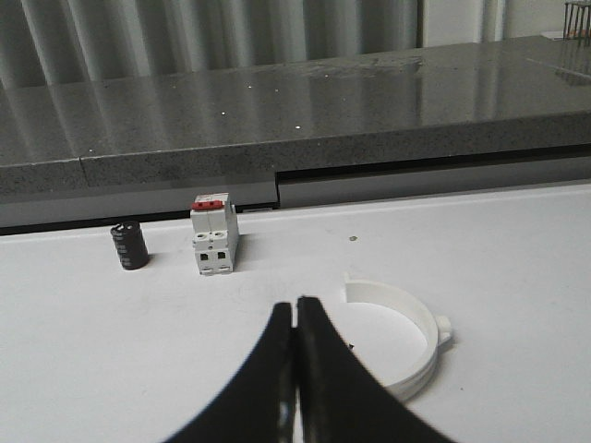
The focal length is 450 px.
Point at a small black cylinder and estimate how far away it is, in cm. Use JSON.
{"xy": [130, 245], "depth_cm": 48.2}
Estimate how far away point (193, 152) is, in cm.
54.0
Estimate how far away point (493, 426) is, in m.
0.287
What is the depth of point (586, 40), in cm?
91.7
